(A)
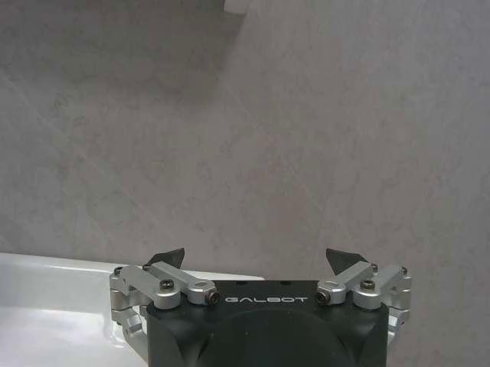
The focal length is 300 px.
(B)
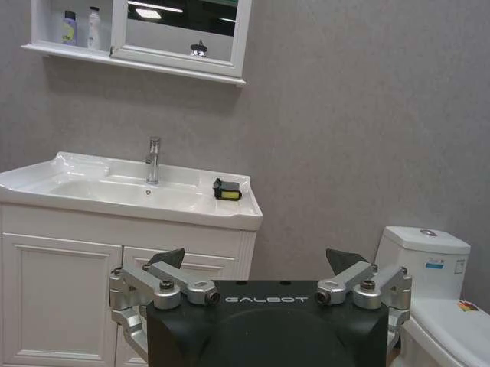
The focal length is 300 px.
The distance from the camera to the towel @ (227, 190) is 1089 millimeters.
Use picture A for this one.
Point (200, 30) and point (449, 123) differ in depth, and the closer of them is point (200, 30).
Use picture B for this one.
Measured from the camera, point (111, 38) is 1008 millimeters away.
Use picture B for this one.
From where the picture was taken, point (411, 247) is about 1208 millimeters away.
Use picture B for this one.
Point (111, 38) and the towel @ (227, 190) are 669 millimeters apart.
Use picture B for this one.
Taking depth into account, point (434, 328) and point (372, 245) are 405 millimeters apart.
